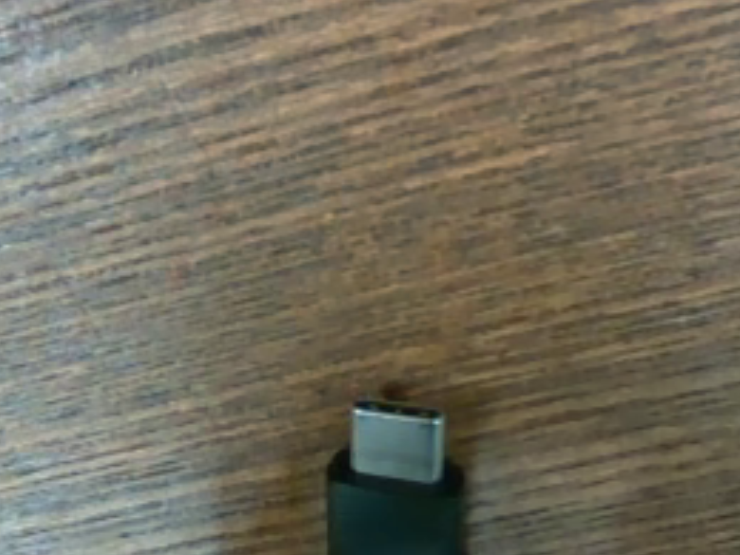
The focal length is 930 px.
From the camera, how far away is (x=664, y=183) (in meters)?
0.07

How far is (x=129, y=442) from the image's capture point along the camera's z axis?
86 millimetres

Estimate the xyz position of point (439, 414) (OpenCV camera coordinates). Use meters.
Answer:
(0.006, 0.012, 0.080)

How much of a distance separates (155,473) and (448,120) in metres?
0.04

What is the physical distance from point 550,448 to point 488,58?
0.04m

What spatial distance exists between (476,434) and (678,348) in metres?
0.02

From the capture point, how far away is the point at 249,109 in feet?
0.24

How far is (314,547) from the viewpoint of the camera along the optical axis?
89mm

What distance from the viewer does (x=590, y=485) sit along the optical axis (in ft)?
0.27

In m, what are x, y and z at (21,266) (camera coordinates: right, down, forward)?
(-0.029, -0.001, 0.080)

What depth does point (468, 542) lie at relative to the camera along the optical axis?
0.286ft

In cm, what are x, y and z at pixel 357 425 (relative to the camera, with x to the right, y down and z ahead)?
(-0.1, 1.3, 8.0)

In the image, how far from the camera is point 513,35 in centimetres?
6.9

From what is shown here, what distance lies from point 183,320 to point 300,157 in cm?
1.8

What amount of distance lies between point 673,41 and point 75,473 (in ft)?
0.21

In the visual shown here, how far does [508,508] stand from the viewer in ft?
0.28

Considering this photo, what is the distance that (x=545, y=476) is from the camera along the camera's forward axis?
0.274 feet
